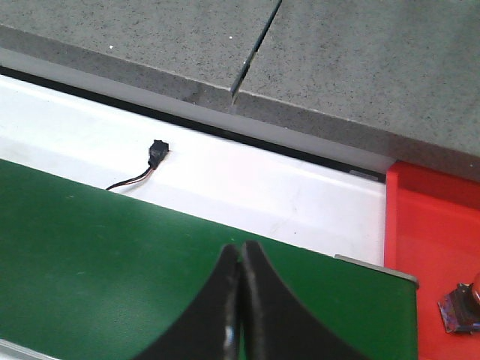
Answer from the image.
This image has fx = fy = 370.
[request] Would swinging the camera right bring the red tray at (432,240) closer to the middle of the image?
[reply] yes
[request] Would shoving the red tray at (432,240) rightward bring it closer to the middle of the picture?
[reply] no
